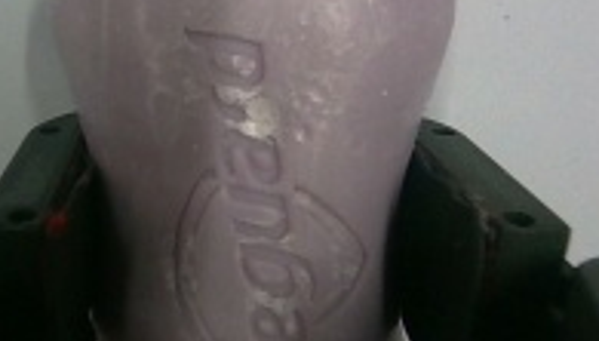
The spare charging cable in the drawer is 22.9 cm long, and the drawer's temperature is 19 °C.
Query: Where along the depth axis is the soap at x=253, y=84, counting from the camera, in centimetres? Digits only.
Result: 7.4
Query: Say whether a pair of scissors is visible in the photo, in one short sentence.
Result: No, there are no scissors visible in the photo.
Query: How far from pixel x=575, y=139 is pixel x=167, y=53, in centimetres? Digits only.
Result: 7.7
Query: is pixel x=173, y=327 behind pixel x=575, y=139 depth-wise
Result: No.
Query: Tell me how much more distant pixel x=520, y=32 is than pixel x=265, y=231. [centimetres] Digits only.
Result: 3.9
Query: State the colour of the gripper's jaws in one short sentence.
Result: The gripper's jaws are very dark, nearly black.
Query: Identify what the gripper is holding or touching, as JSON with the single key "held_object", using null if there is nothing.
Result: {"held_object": "bar of soap"}
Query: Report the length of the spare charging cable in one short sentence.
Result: The spare charging cable is 22.9 cm long.
